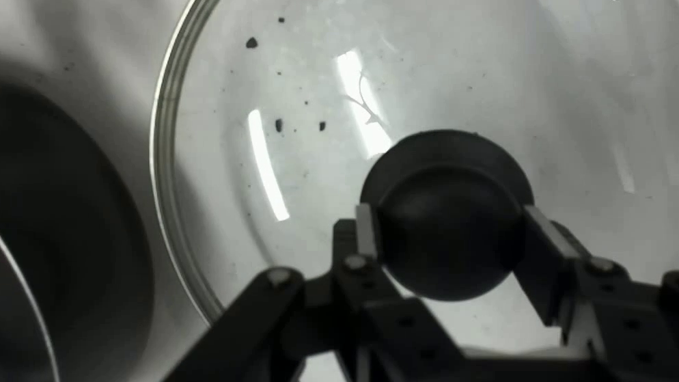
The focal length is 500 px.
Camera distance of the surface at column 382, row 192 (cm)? 16.5 cm
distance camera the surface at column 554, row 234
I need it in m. 0.144 m
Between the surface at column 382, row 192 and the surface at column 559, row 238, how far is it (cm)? 5.5 cm
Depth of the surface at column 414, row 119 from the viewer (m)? 0.252 m
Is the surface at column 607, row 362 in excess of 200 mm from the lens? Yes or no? no
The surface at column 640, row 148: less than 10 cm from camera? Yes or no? no
